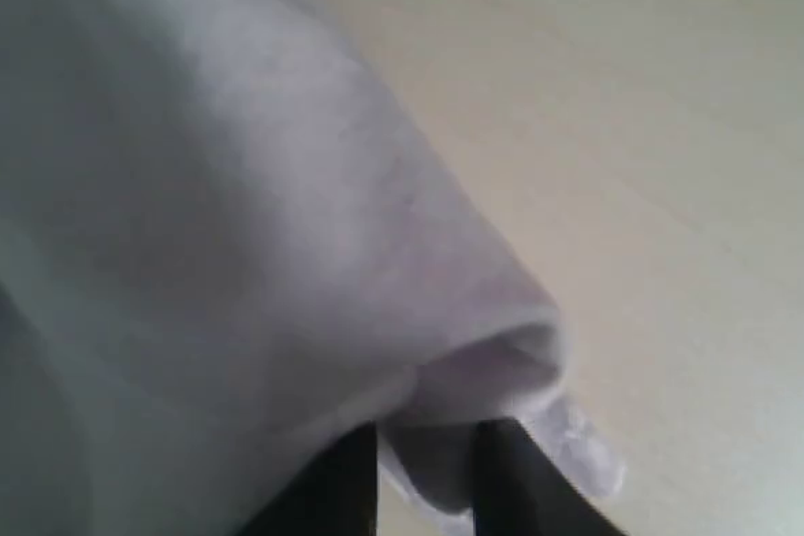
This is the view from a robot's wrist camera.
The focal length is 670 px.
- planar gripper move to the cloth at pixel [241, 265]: Left by 3.1 cm, up by 3.2 cm.
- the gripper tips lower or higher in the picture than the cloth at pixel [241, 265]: Lower.
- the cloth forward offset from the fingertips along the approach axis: 0.9 cm.
